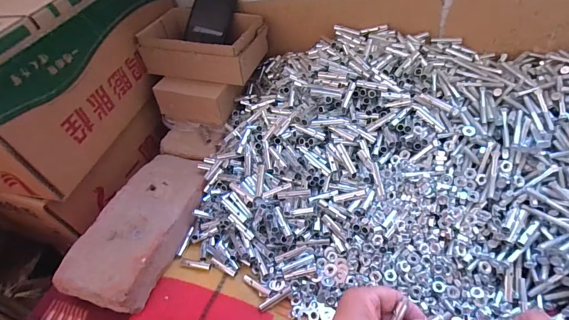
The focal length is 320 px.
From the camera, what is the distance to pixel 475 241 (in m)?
0.369

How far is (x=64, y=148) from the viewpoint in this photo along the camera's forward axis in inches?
17.00

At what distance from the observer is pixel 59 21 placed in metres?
0.418

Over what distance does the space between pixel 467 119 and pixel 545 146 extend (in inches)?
3.47

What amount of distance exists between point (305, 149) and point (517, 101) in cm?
28.2

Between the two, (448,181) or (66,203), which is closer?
(448,181)

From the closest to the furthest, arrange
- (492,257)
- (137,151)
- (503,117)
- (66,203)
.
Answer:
1. (492,257)
2. (503,117)
3. (66,203)
4. (137,151)

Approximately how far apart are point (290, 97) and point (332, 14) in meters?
0.410

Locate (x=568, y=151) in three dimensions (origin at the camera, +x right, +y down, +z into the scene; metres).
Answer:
(0.330, -0.009, 0.361)

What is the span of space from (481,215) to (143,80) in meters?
0.549

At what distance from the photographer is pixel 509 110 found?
40.3 centimetres

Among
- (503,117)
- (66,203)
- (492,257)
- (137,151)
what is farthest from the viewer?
(137,151)

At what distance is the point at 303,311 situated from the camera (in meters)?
0.383

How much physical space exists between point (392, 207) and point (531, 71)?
283 millimetres

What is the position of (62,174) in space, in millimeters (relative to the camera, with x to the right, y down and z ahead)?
(-293, 20, 435)

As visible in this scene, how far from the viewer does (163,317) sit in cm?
40.1

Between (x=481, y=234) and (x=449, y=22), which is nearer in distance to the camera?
(x=481, y=234)

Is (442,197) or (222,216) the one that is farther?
(222,216)

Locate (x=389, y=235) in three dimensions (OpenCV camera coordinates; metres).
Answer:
(0.130, 0.094, 0.387)

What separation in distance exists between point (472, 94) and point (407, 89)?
8.3 cm

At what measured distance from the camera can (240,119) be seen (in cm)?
54.3

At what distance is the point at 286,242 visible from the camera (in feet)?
1.368

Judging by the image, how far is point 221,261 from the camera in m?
0.422
